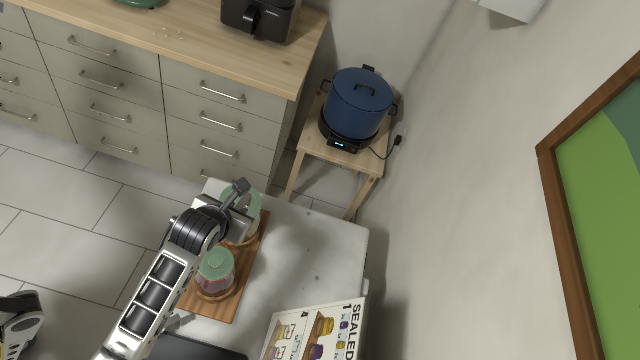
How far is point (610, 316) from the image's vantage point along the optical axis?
43.2 centimetres

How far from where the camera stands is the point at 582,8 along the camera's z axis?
698 millimetres

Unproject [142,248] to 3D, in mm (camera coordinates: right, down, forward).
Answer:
(-851, 328, 1808)

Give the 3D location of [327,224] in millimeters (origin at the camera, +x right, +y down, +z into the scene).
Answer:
(23, 135, 1140)

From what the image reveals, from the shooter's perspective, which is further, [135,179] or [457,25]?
[135,179]

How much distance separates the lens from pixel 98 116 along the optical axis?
173.5 centimetres

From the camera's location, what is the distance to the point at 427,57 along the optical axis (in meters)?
1.738

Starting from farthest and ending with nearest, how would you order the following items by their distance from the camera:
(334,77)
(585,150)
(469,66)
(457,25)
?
(334,77) > (457,25) > (469,66) > (585,150)

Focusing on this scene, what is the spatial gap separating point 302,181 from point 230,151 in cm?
64.0

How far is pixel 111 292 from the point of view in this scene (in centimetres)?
166.5

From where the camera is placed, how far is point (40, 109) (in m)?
1.788

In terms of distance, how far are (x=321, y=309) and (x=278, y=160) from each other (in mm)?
1375

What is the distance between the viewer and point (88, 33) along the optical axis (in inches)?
54.19

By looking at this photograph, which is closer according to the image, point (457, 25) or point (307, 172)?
point (457, 25)

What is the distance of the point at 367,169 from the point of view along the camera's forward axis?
174.3cm

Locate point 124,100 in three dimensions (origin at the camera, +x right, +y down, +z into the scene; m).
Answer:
(-0.837, -0.340, 1.614)

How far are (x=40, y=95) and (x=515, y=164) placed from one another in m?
1.944

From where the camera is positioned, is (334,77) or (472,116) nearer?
(472,116)

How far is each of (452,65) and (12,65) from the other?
179.1 centimetres

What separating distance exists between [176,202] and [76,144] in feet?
2.106

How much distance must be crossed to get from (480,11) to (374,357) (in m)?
1.156

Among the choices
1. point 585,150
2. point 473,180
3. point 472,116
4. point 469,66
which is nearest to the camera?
point 585,150

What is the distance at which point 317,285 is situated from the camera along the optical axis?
1.022 metres
